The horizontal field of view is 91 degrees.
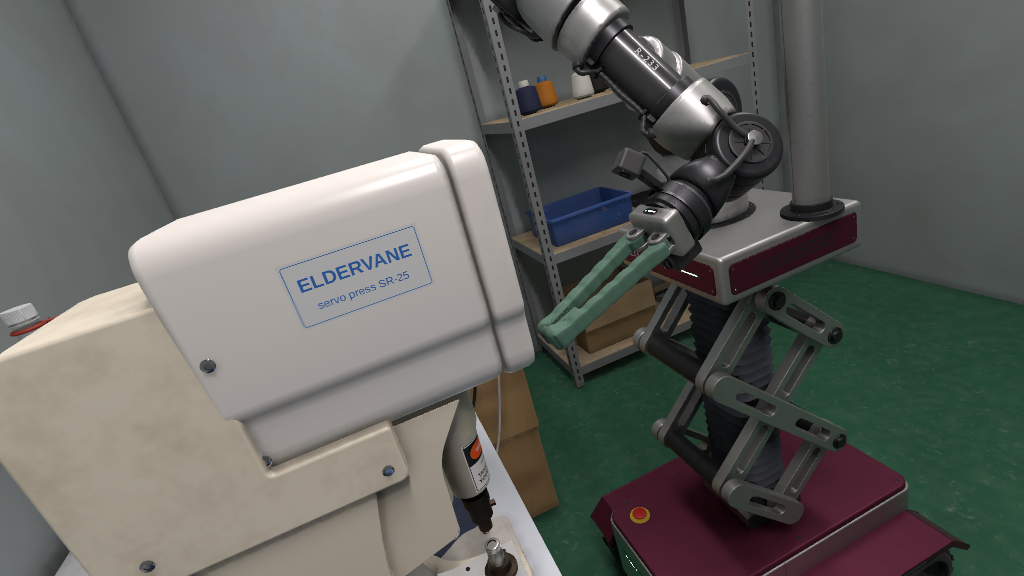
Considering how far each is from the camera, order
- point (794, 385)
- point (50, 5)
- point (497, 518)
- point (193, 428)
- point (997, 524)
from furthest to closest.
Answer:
point (50, 5)
point (997, 524)
point (794, 385)
point (497, 518)
point (193, 428)

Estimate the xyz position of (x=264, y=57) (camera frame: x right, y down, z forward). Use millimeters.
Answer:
(-935, -870, 1906)

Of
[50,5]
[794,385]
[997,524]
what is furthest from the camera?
[50,5]

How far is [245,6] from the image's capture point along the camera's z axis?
184.5 cm

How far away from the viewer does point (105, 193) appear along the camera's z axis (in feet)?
4.848

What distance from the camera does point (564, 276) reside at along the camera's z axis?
2.577 meters

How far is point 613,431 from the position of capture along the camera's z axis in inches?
75.60

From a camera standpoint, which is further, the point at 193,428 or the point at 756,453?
the point at 756,453

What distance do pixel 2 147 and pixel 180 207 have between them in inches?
34.22

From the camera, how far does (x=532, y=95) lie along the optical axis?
1.919m

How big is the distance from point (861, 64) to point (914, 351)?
1282 millimetres

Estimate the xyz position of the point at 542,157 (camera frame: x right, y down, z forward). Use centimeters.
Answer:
(14.3, -61.3, 236.9)

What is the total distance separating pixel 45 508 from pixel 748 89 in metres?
3.015

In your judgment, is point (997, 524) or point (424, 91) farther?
point (424, 91)

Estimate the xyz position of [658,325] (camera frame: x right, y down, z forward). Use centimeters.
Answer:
(31.0, 7.9, 106.8)

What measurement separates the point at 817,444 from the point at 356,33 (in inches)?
80.41

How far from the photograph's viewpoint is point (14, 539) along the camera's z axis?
77.8cm

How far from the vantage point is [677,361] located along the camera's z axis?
0.978 metres

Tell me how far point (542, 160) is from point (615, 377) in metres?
1.055

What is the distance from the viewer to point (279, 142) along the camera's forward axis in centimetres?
199.8

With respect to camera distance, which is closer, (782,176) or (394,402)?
(394,402)

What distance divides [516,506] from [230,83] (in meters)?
1.929

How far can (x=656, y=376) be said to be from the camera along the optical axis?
7.131 ft
